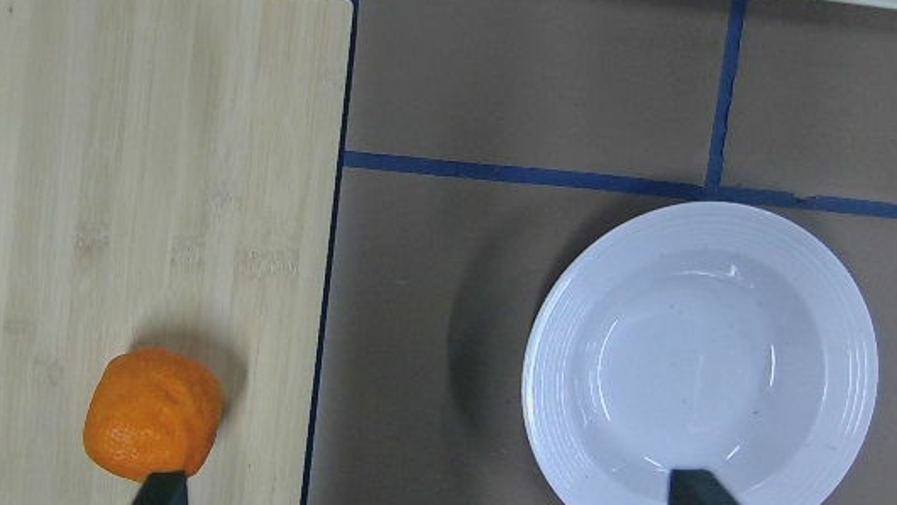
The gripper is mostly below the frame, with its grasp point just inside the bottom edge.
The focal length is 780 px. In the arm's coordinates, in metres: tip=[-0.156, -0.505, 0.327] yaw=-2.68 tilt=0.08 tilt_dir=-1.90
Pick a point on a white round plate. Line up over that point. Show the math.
White round plate: pixel (703, 338)
Where the gripper would land: (353, 272)
Offset right in the image ≈ 0.226 m
Offset up in the image ≈ -0.049 m
Image right, in the arm's axes = (cos(yaw), sin(yaw)) = (cos(-2.68), sin(-2.68)) = (-0.895, -0.445)
Image up, in the arm's axes = (-sin(yaw), cos(yaw)) = (0.445, -0.895)
Move = offset right × image right + offset up × image up = 0.226 × (-0.895, -0.445) + (-0.049) × (0.445, -0.895) = (-0.224, -0.057) m
Target = tip + move = (-0.156, -0.505) + (-0.224, -0.057) = (-0.380, -0.562) m
Length of the move = √((-0.224)² + (-0.057)²) = 0.231 m
Lined up already (within 0.02 m)? 0.231 ≥ 0.02, so no
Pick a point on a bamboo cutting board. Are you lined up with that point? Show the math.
Bamboo cutting board: pixel (127, 188)
Where the gripper would land: (353, 272)
Offset right in the image ≈ -0.135 m
Offset up in the image ≈ 0.057 m
Image right, in the arm's axes = (cos(yaw), sin(yaw)) = (cos(-2.68), sin(-2.68)) = (-0.895, -0.445)
Image up, in the arm's axes = (-sin(yaw), cos(yaw)) = (0.445, -0.895)
Move = offset right × image right + offset up × image up = -0.135 × (-0.895, -0.445) + 0.057 × (0.445, -0.895) = (0.146, 0.009) m
Target = tip + move = (-0.156, -0.505) + (0.146, 0.009) = (-0.010, -0.496) m
Length of the move = √(0.146² + 0.009²) = 0.146 m
Lined up (within 0.02 m)? 0.146 ≥ 0.02, so no
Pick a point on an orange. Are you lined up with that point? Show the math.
Orange: pixel (158, 400)
Where the gripper would land: (353, 272)
Offset right in the image ≈ -0.110 m
Offset up in the image ≈ -0.057 m
Image right, in the arm's axes = (cos(yaw), sin(yaw)) = (cos(-2.68), sin(-2.68)) = (-0.895, -0.445)
Image up, in the arm's axes = (-sin(yaw), cos(yaw)) = (0.445, -0.895)
Move = offset right × image right + offset up × image up = -0.110 × (-0.895, -0.445) + (-0.057) × (0.445, -0.895) = (0.073, 0.100) m
Target = tip + move = (-0.156, -0.505) + (0.073, 0.100) = (-0.083, -0.405) m
Length of the move = √(0.073² + 0.100²) = 0.124 m
Lined up (within 0.02 m)? 0.124 ≥ 0.02, so no
